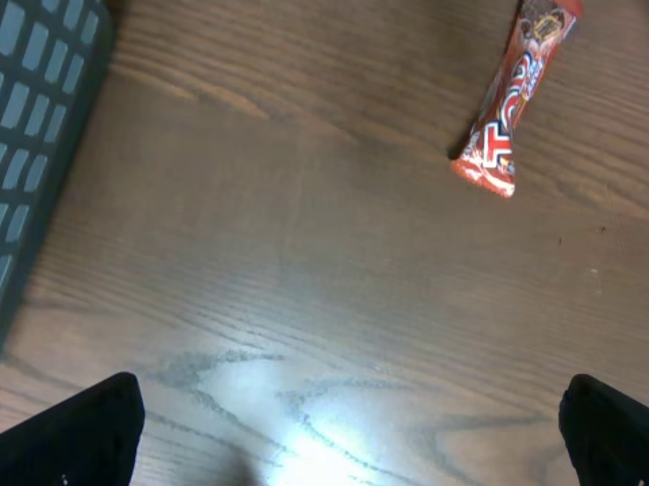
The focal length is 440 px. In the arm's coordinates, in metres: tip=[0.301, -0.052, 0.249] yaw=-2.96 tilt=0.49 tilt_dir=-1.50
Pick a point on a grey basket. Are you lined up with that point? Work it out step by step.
Grey basket: pixel (12, 56)
Going straight down, the gripper lands at: (330, 293)
Offset right in the image ≈ -0.178 m
Offset up in the image ≈ 0.139 m
Image right, in the arm's axes = (cos(yaw), sin(yaw)) = (cos(-2.96), sin(-2.96)) = (-0.984, -0.181)
Image up, in the arm's axes = (-sin(yaw), cos(yaw)) = (0.181, -0.984)
Move = offset right × image right + offset up × image up = -0.178 × (-0.984, -0.181) + 0.139 × (0.181, -0.984) = (0.200, -0.105) m
Goal = tip + move = (0.301, -0.052) + (0.200, -0.105) = (0.501, -0.157) m
Length of the move = √(0.200² + (-0.105)²) = 0.226 m
Lined up (within 0.02 m)? 0.226 ≥ 0.02, so no
